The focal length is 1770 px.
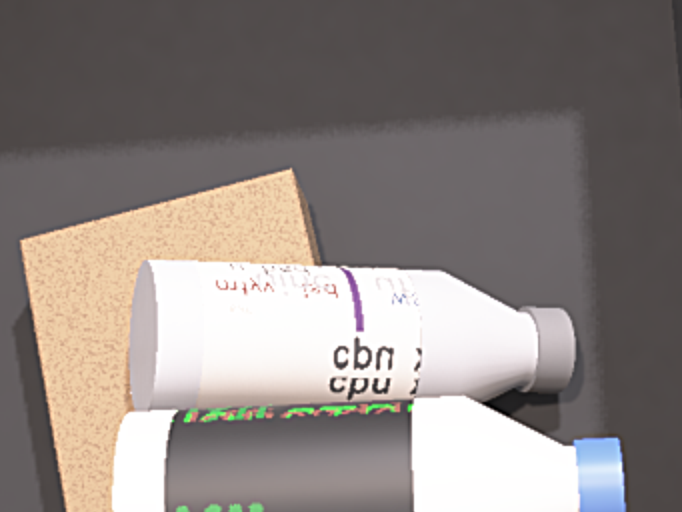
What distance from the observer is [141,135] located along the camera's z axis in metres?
0.692

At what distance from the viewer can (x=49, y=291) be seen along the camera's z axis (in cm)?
63.6

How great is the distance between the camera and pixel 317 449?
51.8 centimetres

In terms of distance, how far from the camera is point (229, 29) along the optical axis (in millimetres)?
701

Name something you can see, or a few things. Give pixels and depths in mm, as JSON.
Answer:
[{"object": "bottle", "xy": [347, 501], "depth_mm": 511}]

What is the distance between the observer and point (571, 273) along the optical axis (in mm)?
652
